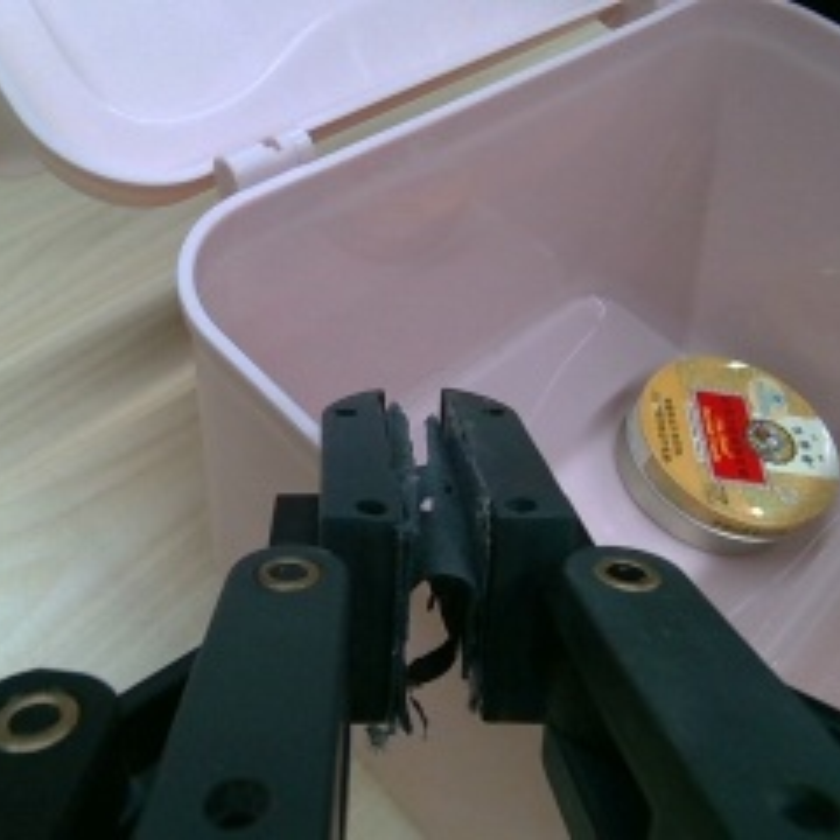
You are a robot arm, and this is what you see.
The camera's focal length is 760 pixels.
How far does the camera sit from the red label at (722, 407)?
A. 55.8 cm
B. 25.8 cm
B

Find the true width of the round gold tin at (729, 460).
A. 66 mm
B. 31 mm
A

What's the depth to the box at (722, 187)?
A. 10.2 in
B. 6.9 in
A

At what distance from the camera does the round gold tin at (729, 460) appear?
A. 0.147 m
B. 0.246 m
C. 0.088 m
B

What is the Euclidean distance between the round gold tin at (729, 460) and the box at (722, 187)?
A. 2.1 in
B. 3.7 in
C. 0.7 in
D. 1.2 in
B

